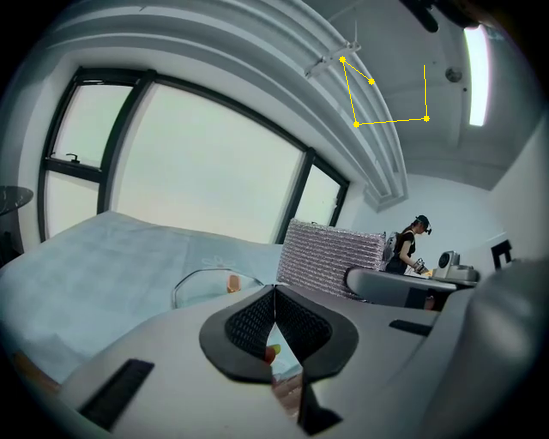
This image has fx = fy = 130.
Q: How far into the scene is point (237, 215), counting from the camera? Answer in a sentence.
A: The distance from the camera to point (237, 215) is 119.1 cm.
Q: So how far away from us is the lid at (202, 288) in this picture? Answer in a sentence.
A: The distance from the camera to the lid at (202, 288) is 33.3 cm.
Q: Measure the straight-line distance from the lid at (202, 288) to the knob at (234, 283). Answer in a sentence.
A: Measured in 3D, the distance from the lid at (202, 288) to the knob at (234, 283) is 11.6 cm.
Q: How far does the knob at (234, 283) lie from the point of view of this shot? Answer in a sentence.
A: The camera sees the knob at (234, 283) at a depth of 31.9 cm.
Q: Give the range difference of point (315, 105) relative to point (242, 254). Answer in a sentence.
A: Compared with point (242, 254), point (315, 105) is farther from the lens by 20.2 cm.
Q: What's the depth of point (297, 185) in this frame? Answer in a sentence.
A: The depth of point (297, 185) is 134.4 cm.
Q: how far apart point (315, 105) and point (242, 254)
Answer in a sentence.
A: The real-world distance between point (315, 105) and point (242, 254) is approximately 131.9 cm.
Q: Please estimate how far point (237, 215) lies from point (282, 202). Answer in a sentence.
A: From point (237, 215) to point (282, 202) it is 51.0 cm.
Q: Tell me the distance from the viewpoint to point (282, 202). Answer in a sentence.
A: As far as I can tell, point (282, 202) is 140.1 cm from the camera.
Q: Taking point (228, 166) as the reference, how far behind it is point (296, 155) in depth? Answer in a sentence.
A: Compared with point (228, 166), point (296, 155) is farther from the lens by 29.3 cm.
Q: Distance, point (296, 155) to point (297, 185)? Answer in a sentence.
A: The straight-line distance between point (296, 155) and point (297, 185) is 34.6 cm.
